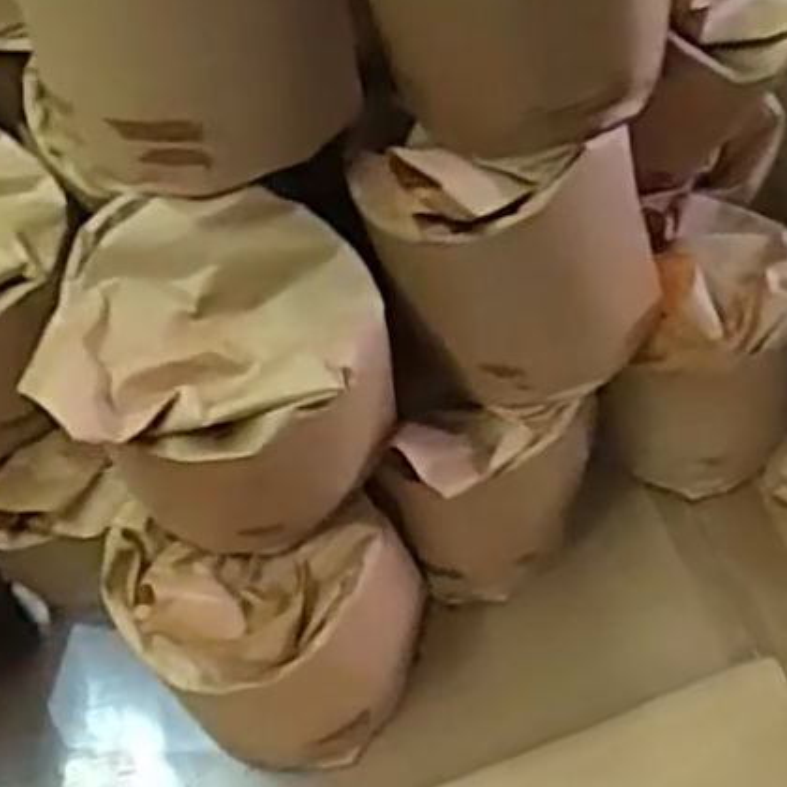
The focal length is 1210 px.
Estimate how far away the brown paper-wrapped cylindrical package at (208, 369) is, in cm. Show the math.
Edges: (20, 381), (394, 379)
True span: about 11.8 cm
Span in the image = sqrt((394 - 20)^2 + (381 - 379)^2) = 374 px
Distance from the camera = focal length * true span / span in the image = 1210 * 11.8 / 374 = 38.2 cm
